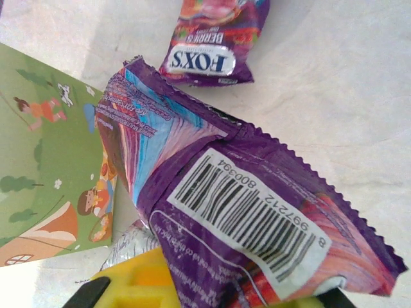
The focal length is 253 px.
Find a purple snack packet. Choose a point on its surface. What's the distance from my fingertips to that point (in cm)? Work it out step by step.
Where the fingertips would meet: at (206, 250), depth ≈ 9.3 cm
Purple snack packet: at (244, 212), depth ≈ 6.0 cm
Ahead = object depth - fingertip depth = 6.0 - 9.3 = -3.3 cm
Right of the fingertips ≈ 0.9 cm
Down from the fingertips ≈ -2.1 cm
Total distance = sqrt(ahead^2 + right^2 + down^2) = sqrt((-3.3)^2 + 0.9^2 + (-2.1)^2) = 4.0 cm
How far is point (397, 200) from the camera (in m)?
0.242
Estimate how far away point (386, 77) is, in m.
0.259
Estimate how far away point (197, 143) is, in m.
0.070
